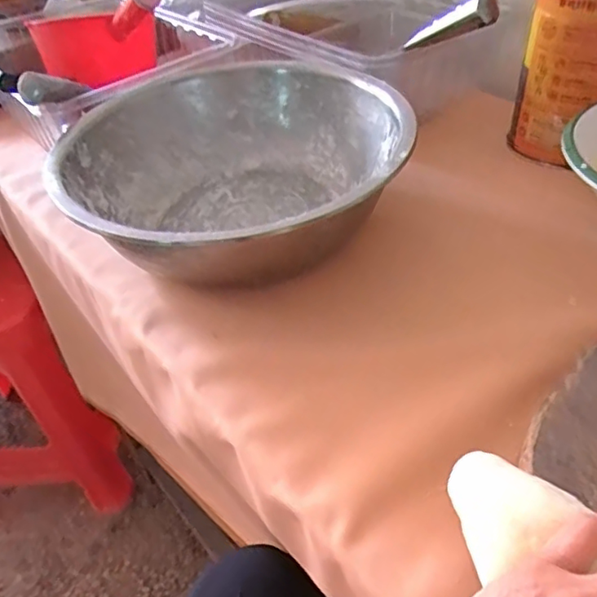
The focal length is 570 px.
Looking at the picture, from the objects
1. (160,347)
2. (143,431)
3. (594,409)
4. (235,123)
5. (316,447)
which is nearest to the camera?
(594,409)

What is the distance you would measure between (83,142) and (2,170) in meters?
0.248

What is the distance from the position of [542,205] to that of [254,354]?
1.013 ft

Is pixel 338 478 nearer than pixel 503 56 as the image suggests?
Yes

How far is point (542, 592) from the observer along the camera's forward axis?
0.231m

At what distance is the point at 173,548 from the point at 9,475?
1.135ft

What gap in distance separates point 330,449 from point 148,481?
2.863 feet

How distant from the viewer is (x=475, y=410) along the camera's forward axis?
0.403 meters

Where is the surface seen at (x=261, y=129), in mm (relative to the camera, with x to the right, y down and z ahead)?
(-46, -209, 698)

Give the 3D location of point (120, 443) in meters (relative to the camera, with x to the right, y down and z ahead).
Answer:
(-0.357, 0.290, 1.136)

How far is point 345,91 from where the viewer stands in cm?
63.4

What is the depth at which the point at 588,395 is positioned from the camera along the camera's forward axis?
0.361 meters

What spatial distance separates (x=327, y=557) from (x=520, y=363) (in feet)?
0.675

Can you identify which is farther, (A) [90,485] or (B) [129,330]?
(A) [90,485]

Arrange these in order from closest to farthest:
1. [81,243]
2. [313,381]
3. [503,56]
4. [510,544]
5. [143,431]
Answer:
1. [510,544]
2. [313,381]
3. [81,243]
4. [503,56]
5. [143,431]

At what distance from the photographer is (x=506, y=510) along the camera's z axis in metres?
0.276

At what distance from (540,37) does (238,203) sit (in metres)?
0.362

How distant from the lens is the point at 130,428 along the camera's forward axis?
85.4cm

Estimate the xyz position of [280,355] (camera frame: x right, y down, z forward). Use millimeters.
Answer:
(-14, 47, 459)

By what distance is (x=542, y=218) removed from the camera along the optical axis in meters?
0.507

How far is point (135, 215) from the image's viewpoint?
62.8 cm

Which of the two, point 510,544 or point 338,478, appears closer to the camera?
point 510,544

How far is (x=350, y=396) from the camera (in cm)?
42.2
